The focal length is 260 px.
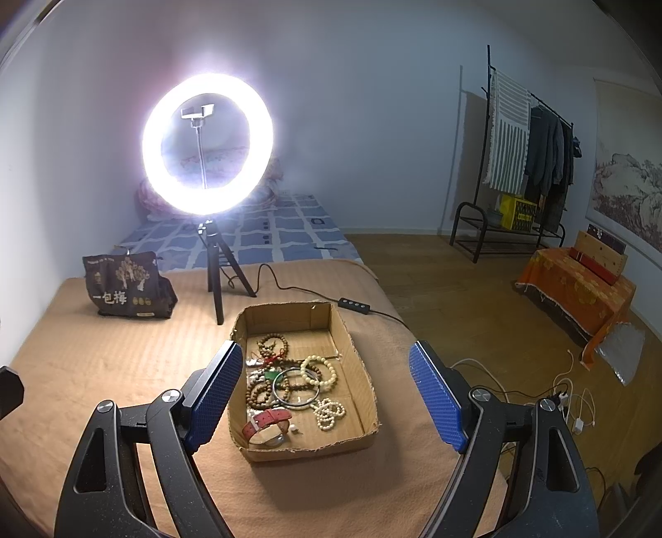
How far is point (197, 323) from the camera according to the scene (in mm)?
475

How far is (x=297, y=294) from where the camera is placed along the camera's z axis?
1.958 ft

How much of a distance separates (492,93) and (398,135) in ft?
2.77

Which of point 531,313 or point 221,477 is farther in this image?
point 531,313

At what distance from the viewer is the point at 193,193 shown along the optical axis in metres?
0.41

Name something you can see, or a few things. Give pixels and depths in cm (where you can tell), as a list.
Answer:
- dark snack bag (124,290): 43.4 cm
- cream bead bracelet (319,373)
- shallow cardboard tray (356,364): 34.5 cm
- dark bangle (296,391)
- tripod (215,273): 47.8 cm
- white pearl strand (329,414)

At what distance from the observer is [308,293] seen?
0.60 meters

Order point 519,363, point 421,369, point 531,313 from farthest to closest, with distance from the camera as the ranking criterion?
1. point 531,313
2. point 519,363
3. point 421,369

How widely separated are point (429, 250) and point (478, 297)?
23.90 inches

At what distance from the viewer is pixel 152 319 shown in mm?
464

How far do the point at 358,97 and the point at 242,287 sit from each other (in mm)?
1557

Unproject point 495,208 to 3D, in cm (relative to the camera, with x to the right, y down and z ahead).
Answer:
(143.0, -56.1, 174.4)

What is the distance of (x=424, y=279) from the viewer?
54.75 inches

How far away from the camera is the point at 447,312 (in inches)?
44.21

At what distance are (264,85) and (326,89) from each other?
412 millimetres

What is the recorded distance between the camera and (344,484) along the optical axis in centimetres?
23.0

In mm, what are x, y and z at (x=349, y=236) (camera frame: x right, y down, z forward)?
(177, -293, 1895)

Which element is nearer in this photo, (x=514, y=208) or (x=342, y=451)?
(x=342, y=451)
